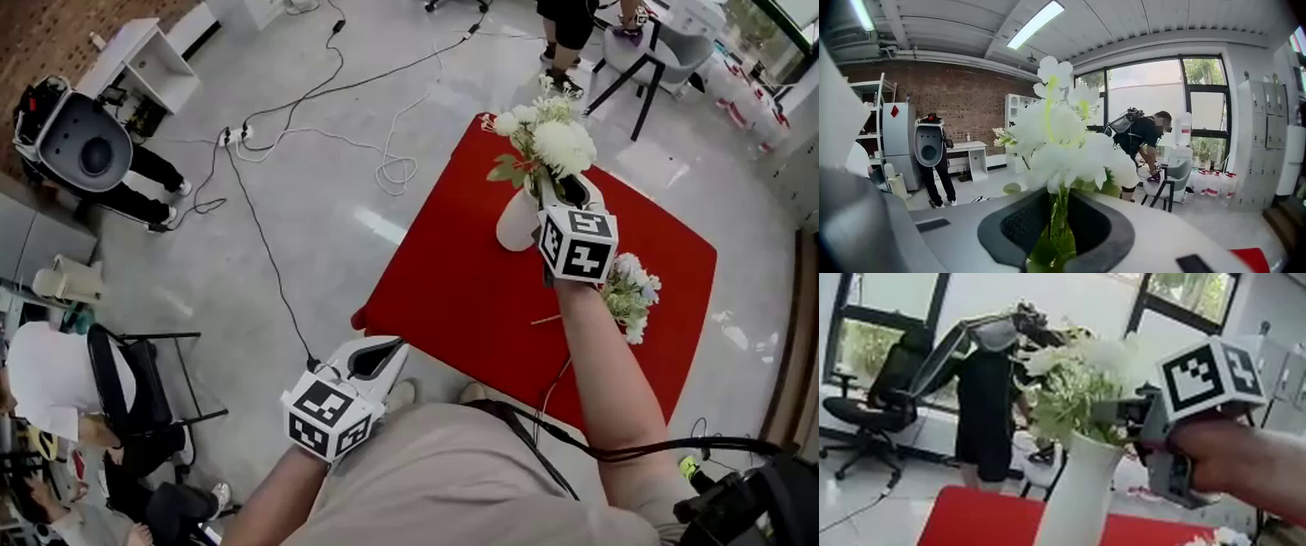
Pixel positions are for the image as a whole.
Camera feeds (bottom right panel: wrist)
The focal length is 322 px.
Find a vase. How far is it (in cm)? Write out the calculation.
Position in the image: (1071, 528)
Endpoints: (1045, 510), (1104, 529)
Apparent size = sqrt((1104 - 1045)^2 + (529 - 510)^2) = 62 px
Real size ≈ 8.1 cm
Depth = focal length * real size / apparent size = 322 * 8.1 / 62 = 42.1 cm
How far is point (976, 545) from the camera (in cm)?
50.0
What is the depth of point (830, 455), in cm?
204.5
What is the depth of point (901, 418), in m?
2.038
